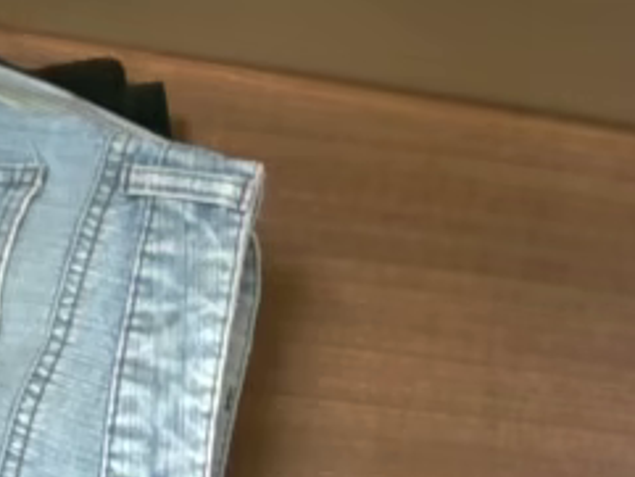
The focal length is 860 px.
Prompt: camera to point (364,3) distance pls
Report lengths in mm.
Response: 423 millimetres from the camera.

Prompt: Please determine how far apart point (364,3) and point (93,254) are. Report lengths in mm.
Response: Best guess: 188 millimetres.

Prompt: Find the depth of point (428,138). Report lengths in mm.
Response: It's 477 millimetres away.

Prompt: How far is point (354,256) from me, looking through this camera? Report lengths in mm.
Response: About 440 millimetres.

